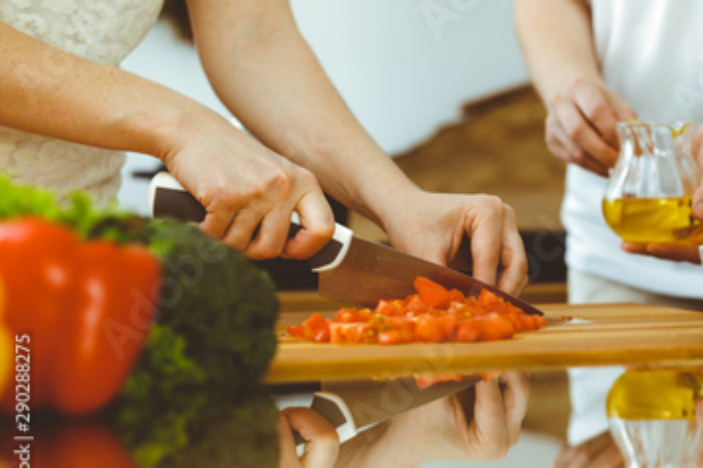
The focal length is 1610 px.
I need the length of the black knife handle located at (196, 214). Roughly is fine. About 14 cm
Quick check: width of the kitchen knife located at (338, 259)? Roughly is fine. About 5 cm
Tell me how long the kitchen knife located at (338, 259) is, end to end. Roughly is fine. About 29 cm
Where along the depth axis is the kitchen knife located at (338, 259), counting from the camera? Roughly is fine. About 115 cm
